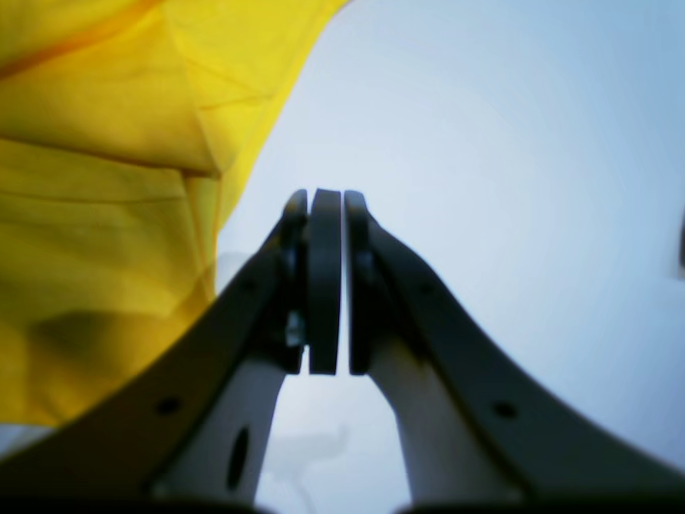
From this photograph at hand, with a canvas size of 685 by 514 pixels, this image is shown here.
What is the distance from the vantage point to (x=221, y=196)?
0.571 feet

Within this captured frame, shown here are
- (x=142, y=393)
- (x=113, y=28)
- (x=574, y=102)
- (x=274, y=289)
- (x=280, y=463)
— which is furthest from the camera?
(x=574, y=102)

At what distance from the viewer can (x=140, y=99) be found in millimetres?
151

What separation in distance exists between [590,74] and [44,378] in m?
0.348

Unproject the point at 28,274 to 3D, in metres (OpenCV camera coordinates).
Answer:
(-0.111, 0.006, 0.146)

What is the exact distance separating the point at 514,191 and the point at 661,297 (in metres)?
0.198

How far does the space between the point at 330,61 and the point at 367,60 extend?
0.067ft

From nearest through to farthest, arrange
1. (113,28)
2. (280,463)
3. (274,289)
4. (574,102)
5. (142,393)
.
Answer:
(142,393)
(274,289)
(113,28)
(280,463)
(574,102)

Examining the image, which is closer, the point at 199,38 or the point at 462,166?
the point at 199,38

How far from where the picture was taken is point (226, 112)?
169mm

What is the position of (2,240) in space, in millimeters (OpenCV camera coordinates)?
(-117, -6, 142)

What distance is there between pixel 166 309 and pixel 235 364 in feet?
0.385

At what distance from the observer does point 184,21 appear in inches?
6.13

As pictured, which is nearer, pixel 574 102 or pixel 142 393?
pixel 142 393

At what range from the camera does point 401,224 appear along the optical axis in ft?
0.733

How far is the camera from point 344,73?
200mm

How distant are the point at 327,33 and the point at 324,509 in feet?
0.769

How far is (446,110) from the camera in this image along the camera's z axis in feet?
0.755

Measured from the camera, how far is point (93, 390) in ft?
0.523

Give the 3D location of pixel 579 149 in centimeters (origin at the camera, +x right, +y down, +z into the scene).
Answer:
(15.9, -7.2, 28.5)

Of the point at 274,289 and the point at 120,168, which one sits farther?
the point at 120,168

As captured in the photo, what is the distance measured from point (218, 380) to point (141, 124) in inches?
4.94

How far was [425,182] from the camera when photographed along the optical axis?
0.747 ft
